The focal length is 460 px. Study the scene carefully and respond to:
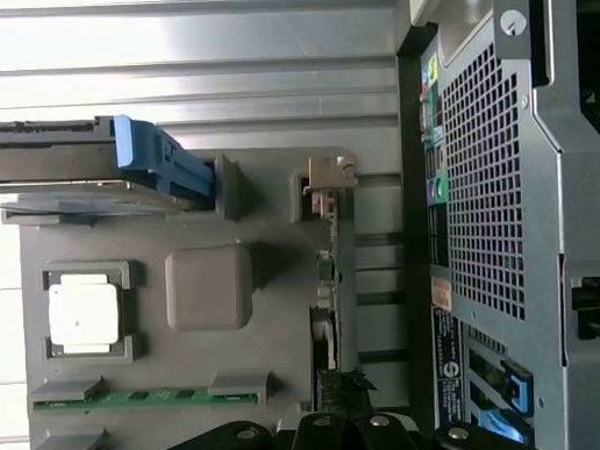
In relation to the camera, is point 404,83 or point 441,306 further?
point 404,83

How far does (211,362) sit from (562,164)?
0.24 metres

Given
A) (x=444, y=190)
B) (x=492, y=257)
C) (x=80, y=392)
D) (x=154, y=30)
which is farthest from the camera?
(x=154, y=30)

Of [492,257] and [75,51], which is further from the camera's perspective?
[75,51]

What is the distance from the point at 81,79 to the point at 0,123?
0.17 meters

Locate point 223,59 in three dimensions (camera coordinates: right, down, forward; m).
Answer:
(-0.050, -0.110, 0.312)

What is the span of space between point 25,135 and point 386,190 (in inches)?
8.39

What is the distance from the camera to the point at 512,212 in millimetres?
173

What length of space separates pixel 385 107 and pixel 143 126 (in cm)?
19.7

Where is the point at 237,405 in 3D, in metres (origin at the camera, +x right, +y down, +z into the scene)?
(-0.038, 0.110, 0.275)

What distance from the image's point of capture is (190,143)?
31.2 centimetres

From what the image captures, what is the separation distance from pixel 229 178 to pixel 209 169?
0.02 m

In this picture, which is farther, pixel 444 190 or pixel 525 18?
pixel 444 190

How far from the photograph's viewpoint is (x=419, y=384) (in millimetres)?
291

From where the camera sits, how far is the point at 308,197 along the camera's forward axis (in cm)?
27.2

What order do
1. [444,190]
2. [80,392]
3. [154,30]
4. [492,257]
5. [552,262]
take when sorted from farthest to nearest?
[154,30], [80,392], [444,190], [492,257], [552,262]

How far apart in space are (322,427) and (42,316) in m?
0.26

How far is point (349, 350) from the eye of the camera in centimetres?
30.2

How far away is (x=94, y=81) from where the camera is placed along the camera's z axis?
0.31 metres

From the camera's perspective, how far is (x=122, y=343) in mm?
291

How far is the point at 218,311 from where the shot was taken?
163 millimetres

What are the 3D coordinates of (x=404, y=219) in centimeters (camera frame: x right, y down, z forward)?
(6.7, -0.4, 29.2)

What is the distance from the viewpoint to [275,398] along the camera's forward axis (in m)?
0.30
